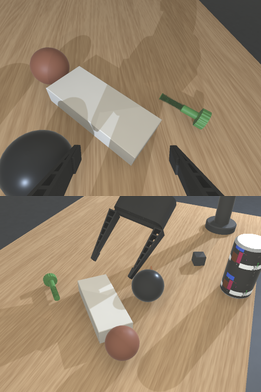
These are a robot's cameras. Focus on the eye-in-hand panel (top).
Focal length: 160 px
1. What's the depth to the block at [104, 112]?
I'd say 199mm.
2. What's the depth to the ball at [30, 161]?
I'd say 122mm.
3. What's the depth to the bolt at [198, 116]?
I'd say 233mm.
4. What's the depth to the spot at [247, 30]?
I'd say 2154mm.
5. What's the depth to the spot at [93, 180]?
I'd say 179mm.
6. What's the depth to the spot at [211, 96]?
I'd say 288mm.
